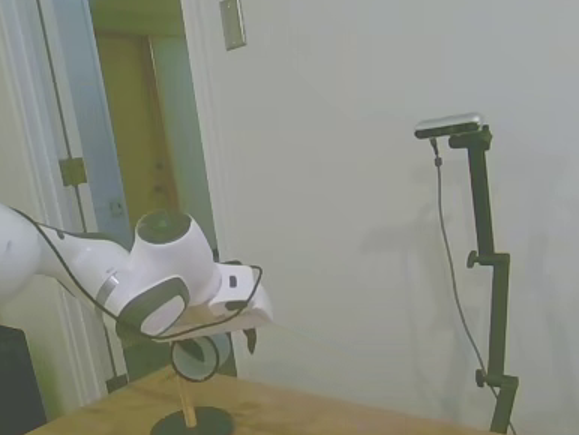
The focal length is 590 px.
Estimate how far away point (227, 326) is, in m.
0.922
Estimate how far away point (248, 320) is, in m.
0.913
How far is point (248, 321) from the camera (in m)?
0.916
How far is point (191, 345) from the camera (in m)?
0.976
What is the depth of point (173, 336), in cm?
93.6
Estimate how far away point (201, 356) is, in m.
1.006
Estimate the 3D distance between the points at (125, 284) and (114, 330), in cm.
6.2
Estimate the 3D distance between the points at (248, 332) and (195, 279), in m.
0.199
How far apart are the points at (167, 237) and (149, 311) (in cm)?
9.4
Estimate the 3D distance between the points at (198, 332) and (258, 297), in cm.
12.1
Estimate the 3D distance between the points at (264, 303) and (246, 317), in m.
0.041
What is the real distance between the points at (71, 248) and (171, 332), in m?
0.229
